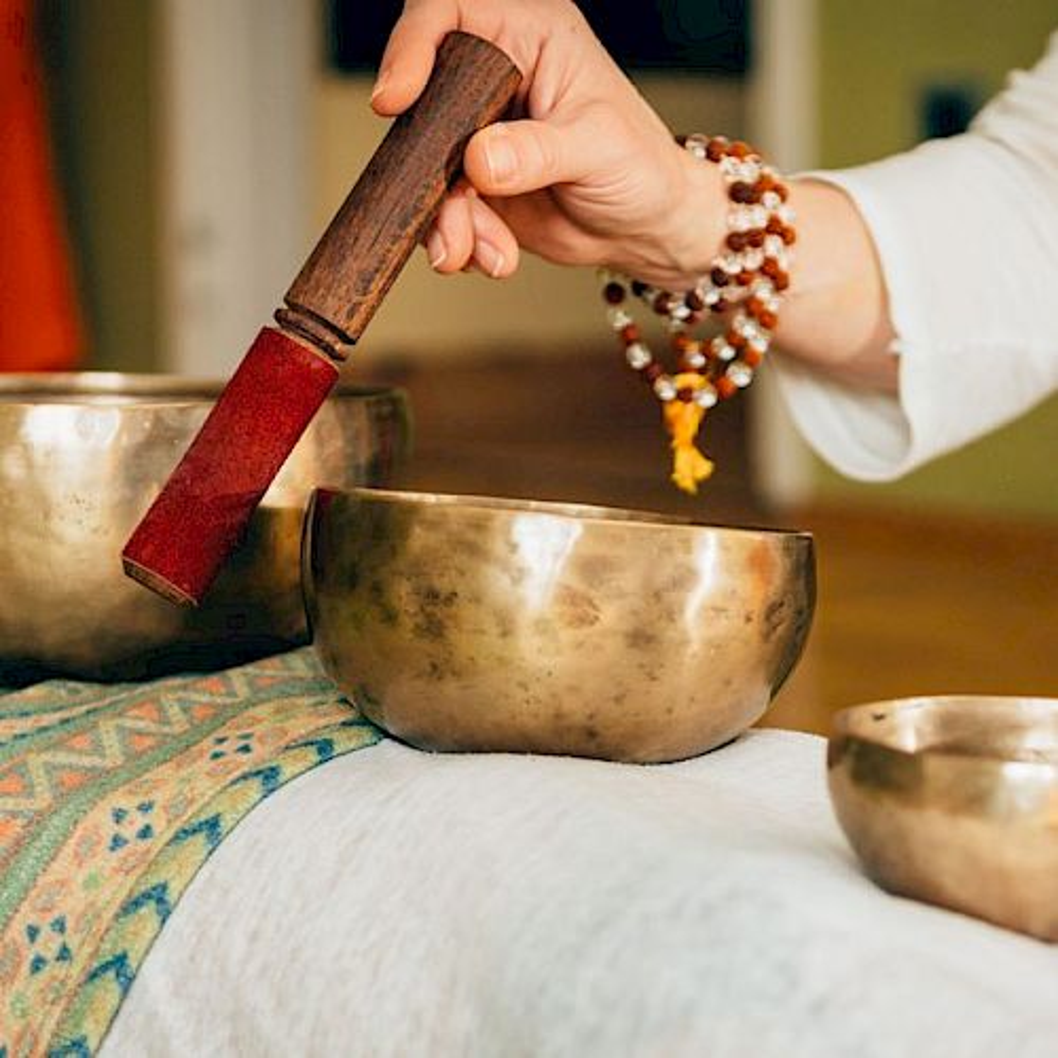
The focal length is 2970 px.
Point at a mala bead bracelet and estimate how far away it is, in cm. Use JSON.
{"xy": [714, 297], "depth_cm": 110.9}
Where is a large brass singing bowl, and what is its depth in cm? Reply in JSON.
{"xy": [553, 621], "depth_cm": 84.3}
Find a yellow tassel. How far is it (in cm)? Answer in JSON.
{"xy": [686, 434], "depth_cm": 107.8}
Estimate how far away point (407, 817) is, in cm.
82.0
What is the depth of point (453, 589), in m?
0.847
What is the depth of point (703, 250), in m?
1.093
